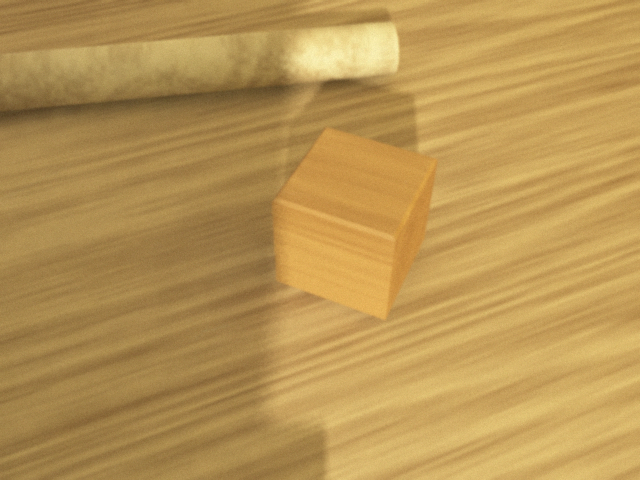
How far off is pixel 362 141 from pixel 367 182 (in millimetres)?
21

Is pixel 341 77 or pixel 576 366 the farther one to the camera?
pixel 341 77

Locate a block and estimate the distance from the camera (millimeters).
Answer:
[352, 220], 221 millimeters

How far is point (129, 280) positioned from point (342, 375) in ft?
0.285

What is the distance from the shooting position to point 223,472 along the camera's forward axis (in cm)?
20.9

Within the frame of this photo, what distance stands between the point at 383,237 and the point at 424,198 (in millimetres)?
33

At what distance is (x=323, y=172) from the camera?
0.236m

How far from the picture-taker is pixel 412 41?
1.213 feet

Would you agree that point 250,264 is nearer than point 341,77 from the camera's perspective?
Yes

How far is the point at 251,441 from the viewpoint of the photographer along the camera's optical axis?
0.707 feet

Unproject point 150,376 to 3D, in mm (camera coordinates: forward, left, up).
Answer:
(231, 55, -45)

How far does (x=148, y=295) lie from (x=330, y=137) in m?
0.086

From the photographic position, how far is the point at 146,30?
375 mm

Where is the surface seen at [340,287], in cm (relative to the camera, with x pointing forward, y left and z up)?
(24.4, -0.7, -1.6)

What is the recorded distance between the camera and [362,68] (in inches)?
13.07

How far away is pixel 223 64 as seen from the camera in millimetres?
319

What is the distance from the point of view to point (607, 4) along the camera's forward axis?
1.305 ft

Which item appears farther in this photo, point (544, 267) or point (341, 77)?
point (341, 77)
